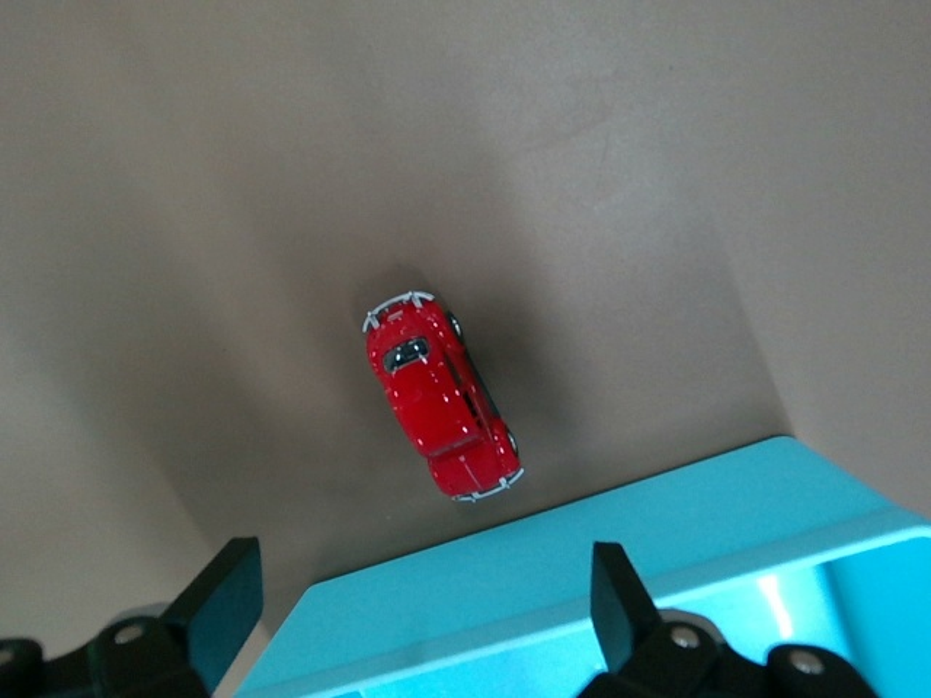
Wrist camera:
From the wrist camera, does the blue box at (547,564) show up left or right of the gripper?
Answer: right
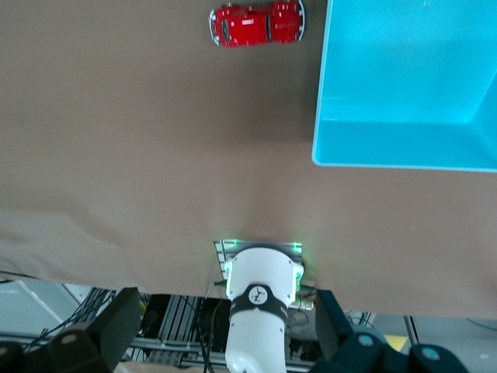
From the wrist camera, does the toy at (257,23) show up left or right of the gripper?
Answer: right
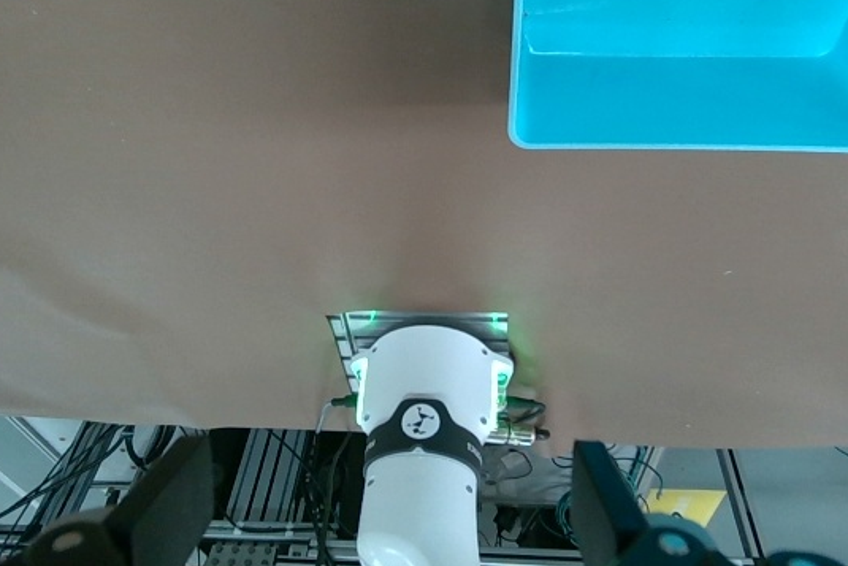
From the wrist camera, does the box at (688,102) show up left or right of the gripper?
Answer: right
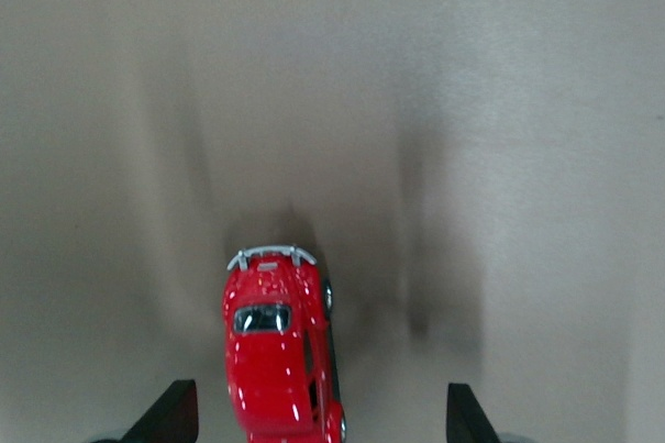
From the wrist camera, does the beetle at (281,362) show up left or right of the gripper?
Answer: left
